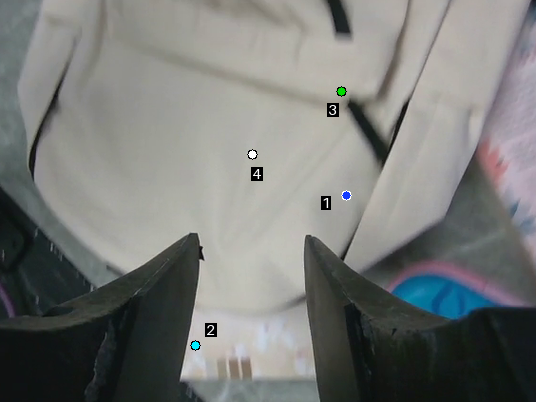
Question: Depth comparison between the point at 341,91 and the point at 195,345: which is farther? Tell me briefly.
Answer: The point at 195,345 is more distant.

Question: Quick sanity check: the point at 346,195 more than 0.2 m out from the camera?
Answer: yes

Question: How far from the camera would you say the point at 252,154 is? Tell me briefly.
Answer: 0.266 m, roughly.

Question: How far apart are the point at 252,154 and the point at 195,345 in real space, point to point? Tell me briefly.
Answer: Around 0.162 m.

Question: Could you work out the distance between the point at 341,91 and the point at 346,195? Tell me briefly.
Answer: They're about 0.070 m apart.

